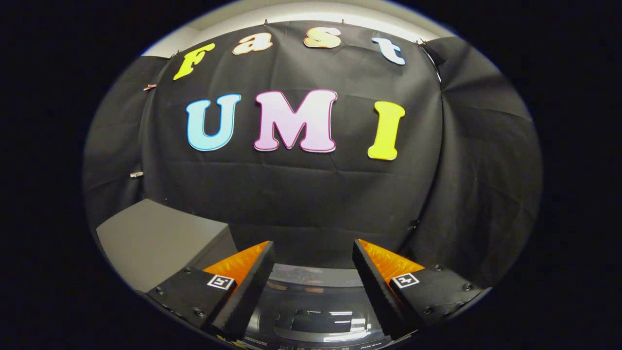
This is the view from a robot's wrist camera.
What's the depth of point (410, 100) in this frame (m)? 0.566
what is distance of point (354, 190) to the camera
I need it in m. 0.687
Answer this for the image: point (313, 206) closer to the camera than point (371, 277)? No
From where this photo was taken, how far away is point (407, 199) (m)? 0.727
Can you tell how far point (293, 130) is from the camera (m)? 0.595
